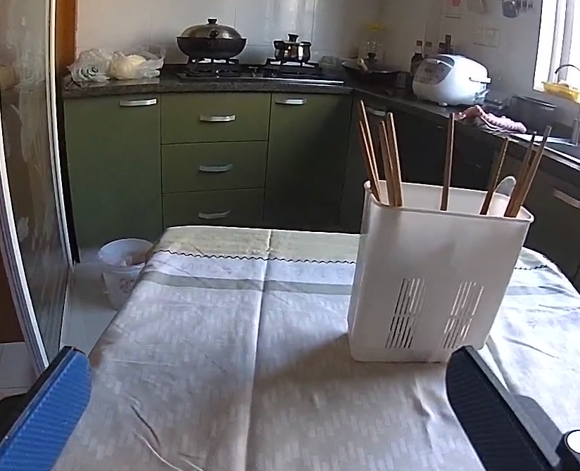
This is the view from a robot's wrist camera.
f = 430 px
nearer to lens (the white plastic utensil holder near (x=436, y=274) / the table near (x=243, y=348)): white plastic utensil holder
nearer to lens (pixel (x=493, y=155) / pixel (x=248, y=73)): pixel (x=493, y=155)
nearer to lens (pixel (x=145, y=107) / pixel (x=519, y=207)): pixel (x=519, y=207)
nearer to lens (pixel (x=500, y=95) / pixel (x=341, y=330)): pixel (x=341, y=330)
pixel (x=471, y=134) distance from viewpoint (centimetres): 125
